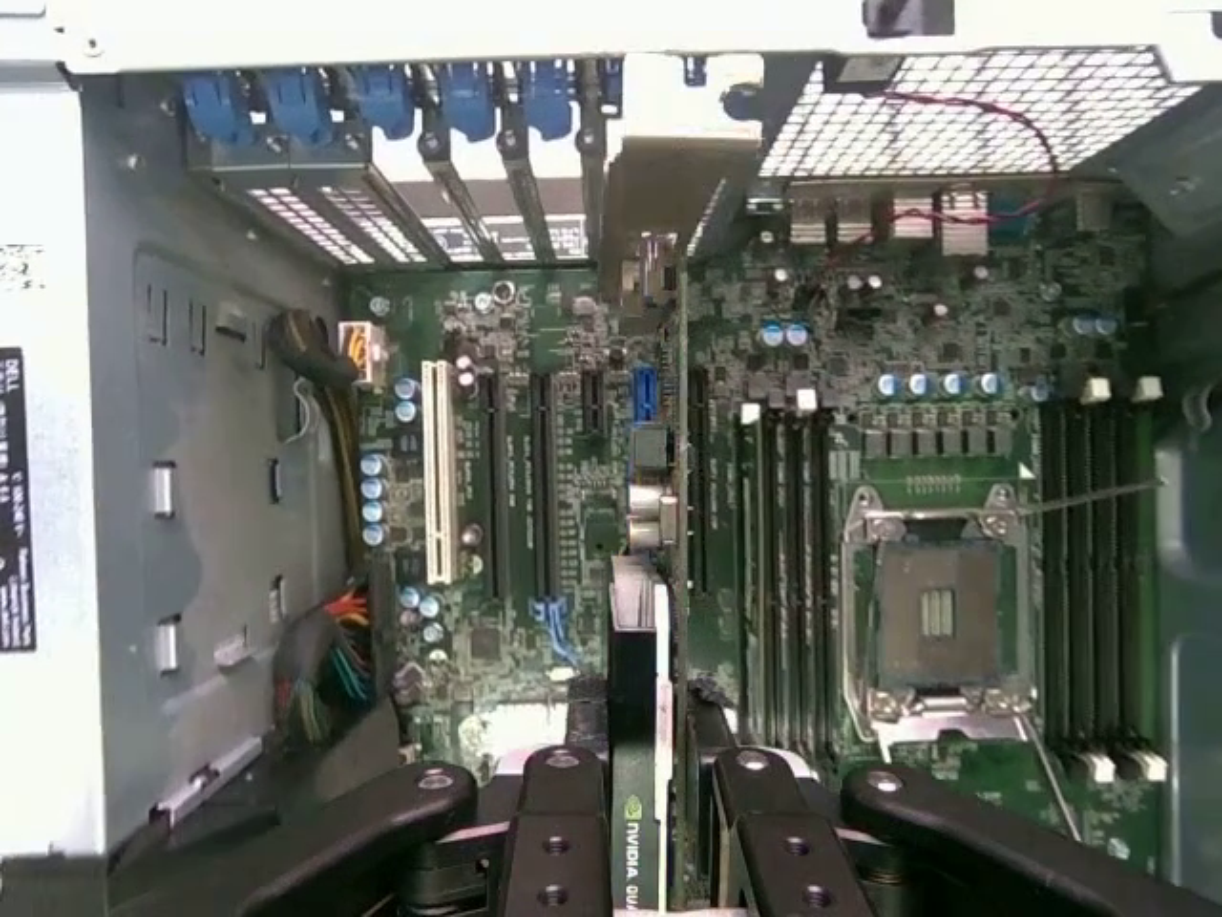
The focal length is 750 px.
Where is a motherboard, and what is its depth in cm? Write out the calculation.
Location: (909, 440)
Opposite edges: (400, 591), (1152, 538)
Size in the image = sqrt((1152 - 400)^2 + (591 - 538)^2) = 754 px
Actual size: about 30.4 cm
Depth = focal length * actual size / size in the image = 750 * 30.4 / 754 = 30.2 cm
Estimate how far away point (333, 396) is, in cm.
28.5
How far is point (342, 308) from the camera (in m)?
0.30
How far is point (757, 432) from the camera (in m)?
0.29
